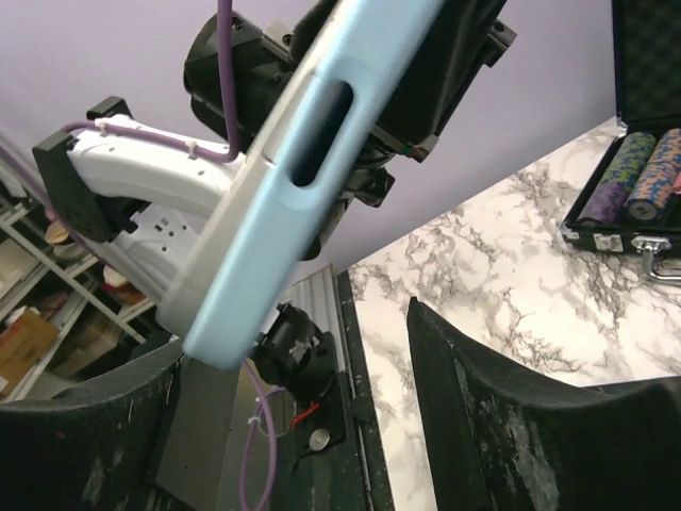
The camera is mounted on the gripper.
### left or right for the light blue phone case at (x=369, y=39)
right

